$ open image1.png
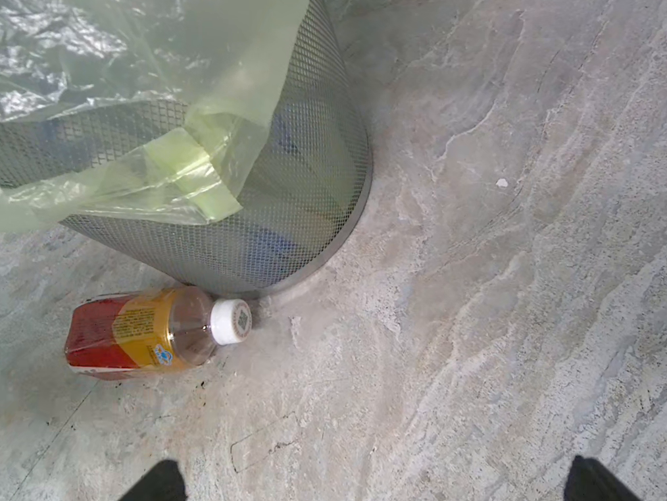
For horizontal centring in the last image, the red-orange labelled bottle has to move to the right.
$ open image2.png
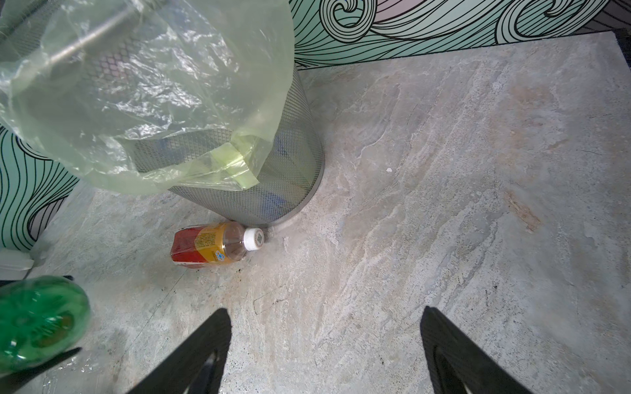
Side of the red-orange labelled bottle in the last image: left.
